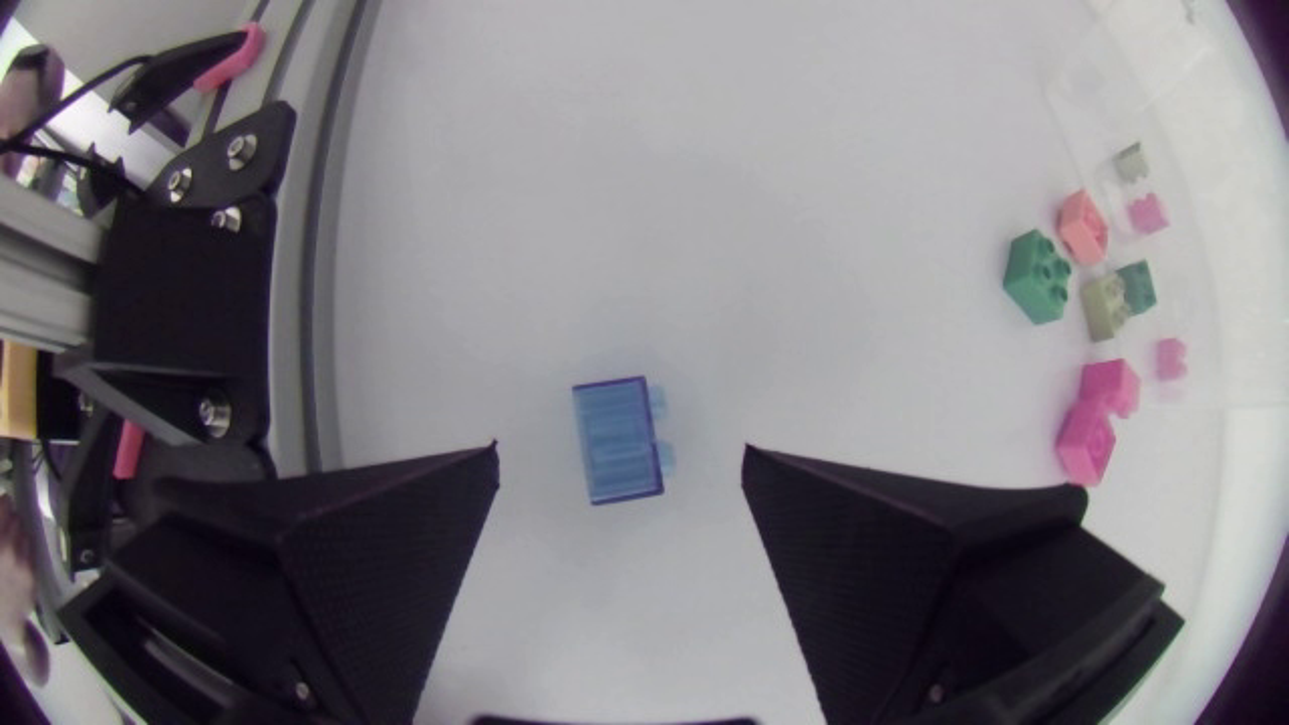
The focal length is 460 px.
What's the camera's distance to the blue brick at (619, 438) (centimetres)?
Roughly 11.5 centimetres.
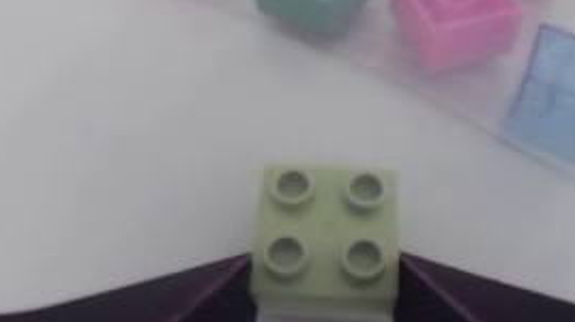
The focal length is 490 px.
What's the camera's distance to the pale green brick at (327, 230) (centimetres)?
Roughly 10.2 centimetres.
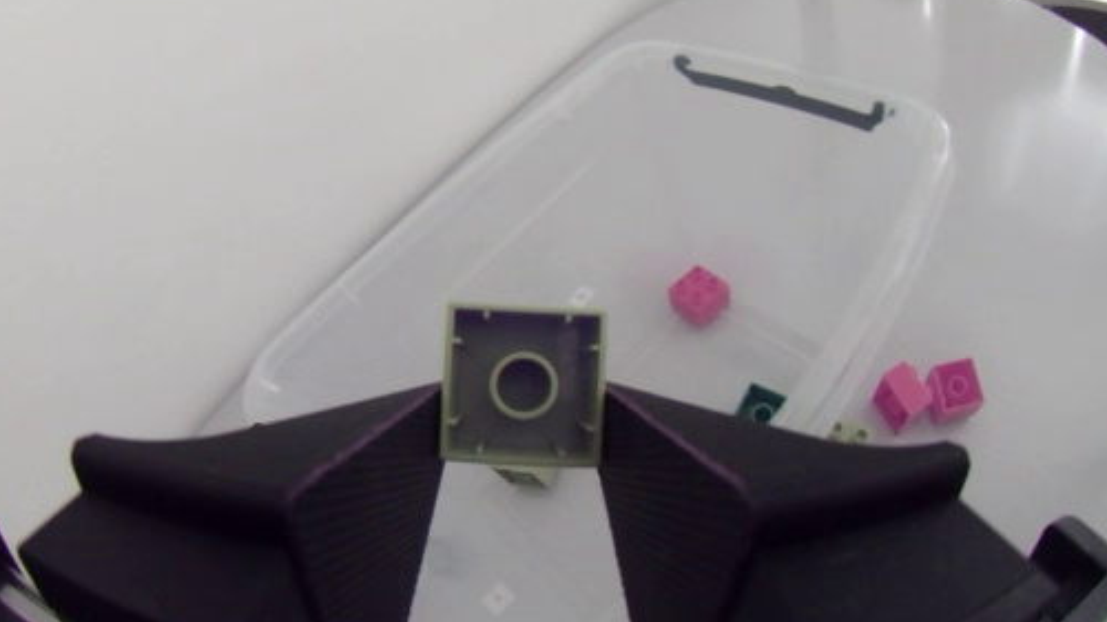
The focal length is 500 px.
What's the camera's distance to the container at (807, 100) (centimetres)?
Roughly 20.5 centimetres.
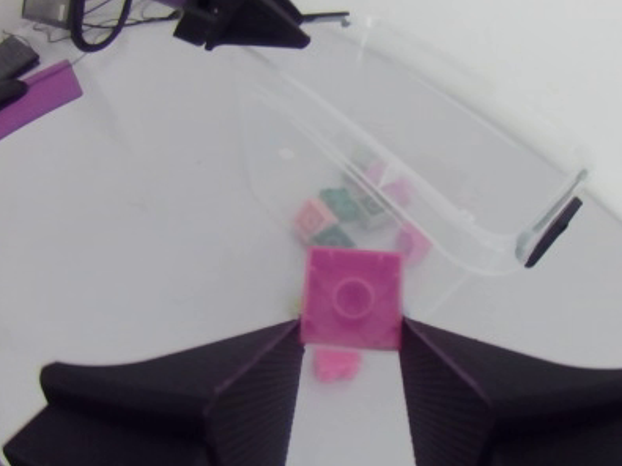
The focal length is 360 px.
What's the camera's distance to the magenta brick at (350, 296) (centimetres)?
Roughly 10.3 centimetres.
